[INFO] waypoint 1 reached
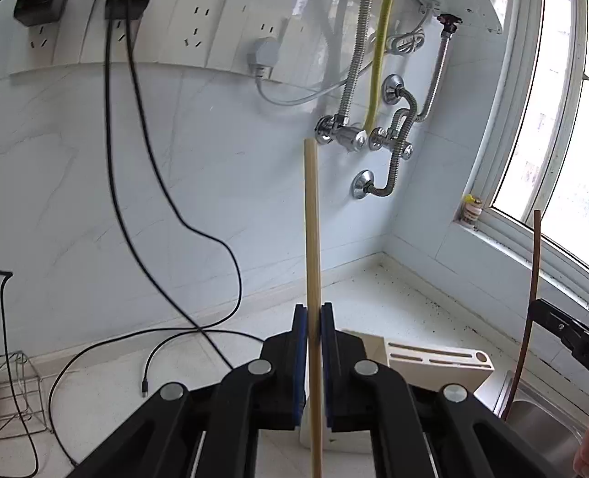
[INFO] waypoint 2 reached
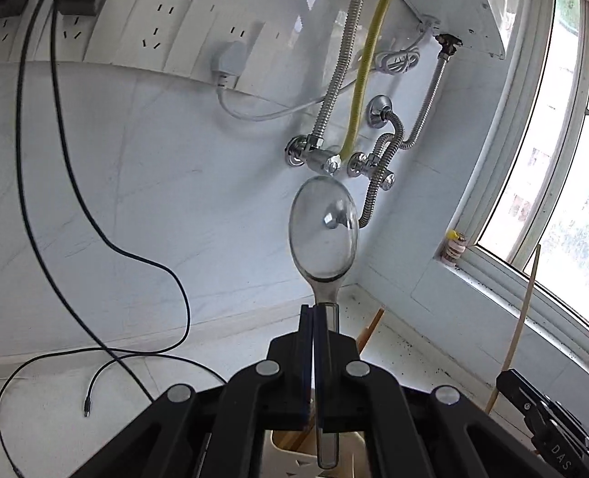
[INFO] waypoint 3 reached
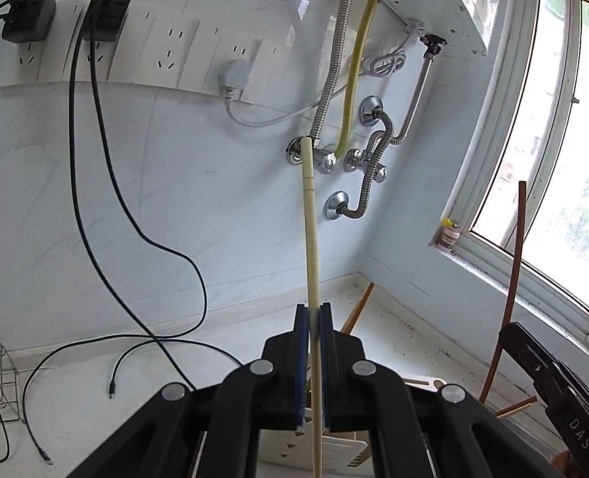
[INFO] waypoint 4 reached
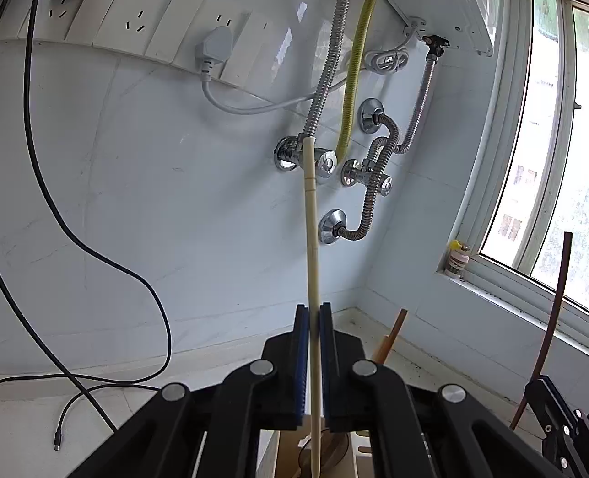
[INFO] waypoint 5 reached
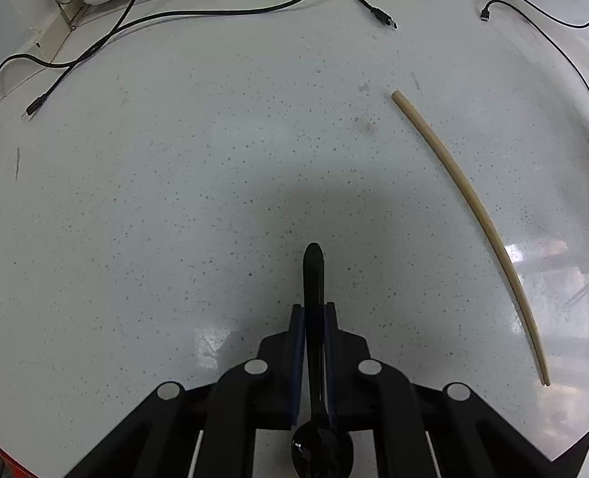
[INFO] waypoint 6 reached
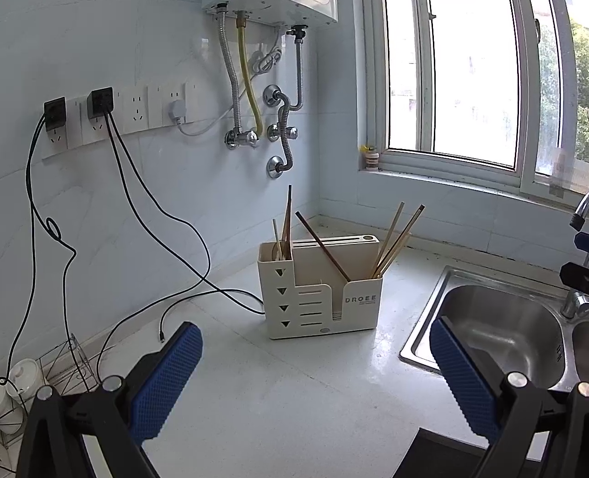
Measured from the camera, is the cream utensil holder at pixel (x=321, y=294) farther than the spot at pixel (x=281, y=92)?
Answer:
no
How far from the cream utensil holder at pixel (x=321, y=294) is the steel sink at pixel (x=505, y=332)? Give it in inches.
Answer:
about 20.0 in
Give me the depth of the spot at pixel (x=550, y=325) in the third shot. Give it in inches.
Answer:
about 16.4 in
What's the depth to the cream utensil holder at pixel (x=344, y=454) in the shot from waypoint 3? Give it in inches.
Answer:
about 10.4 in
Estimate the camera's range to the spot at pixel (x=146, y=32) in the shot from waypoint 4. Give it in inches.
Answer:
about 7.1 in
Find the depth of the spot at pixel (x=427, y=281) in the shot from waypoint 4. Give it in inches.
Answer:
about 22.7 in
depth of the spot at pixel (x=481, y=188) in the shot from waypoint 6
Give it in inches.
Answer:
about 25.8 in
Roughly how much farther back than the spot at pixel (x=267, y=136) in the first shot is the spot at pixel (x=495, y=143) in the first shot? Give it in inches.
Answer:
about 7.2 in
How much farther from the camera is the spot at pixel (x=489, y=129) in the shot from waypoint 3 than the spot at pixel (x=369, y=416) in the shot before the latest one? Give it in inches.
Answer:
19.0 in
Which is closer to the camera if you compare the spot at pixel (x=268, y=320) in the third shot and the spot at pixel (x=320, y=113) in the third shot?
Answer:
the spot at pixel (x=320, y=113) in the third shot
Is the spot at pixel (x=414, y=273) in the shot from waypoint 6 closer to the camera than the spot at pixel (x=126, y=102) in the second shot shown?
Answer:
no
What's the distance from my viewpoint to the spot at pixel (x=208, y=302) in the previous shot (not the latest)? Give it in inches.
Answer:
about 5.4 in
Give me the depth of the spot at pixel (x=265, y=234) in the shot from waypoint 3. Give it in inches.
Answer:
about 19.6 in
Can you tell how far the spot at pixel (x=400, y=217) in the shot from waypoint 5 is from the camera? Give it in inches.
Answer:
about 5.9 in
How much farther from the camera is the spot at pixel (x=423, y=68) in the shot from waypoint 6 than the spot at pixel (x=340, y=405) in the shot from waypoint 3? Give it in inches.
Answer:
24.9 in
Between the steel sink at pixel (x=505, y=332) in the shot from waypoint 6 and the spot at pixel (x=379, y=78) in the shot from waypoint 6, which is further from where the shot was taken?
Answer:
the spot at pixel (x=379, y=78) in the shot from waypoint 6
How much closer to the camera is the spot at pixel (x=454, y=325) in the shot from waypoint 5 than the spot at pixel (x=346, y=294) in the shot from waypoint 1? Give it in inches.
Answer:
19.7 in
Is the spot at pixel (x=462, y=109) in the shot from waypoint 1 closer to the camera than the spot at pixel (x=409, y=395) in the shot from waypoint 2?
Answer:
no
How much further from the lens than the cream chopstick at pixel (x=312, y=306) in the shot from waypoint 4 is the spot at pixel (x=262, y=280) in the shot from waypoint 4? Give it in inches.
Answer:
about 12.4 in
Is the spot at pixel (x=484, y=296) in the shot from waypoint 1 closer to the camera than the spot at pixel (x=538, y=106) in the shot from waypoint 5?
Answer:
no
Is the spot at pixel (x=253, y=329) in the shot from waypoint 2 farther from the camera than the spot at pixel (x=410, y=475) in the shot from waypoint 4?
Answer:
yes
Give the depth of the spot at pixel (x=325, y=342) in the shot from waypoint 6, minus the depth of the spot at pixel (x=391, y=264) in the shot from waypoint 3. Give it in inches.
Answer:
-9.2 in
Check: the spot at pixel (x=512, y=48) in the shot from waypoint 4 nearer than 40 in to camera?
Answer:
yes
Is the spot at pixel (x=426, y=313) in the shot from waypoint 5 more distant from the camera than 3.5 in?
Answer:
yes
